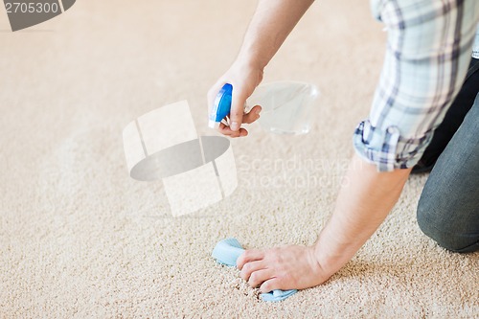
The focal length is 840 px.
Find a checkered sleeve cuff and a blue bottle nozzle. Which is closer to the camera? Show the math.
Checkered sleeve cuff: at (388, 147), depth ≈ 138.7 cm
Blue bottle nozzle: at (220, 106), depth ≈ 159.1 cm
Comparison: 138.7 < 159.1
Closer to the camera: checkered sleeve cuff
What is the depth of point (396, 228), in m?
1.843
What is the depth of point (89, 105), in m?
2.246
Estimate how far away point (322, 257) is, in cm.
167.2
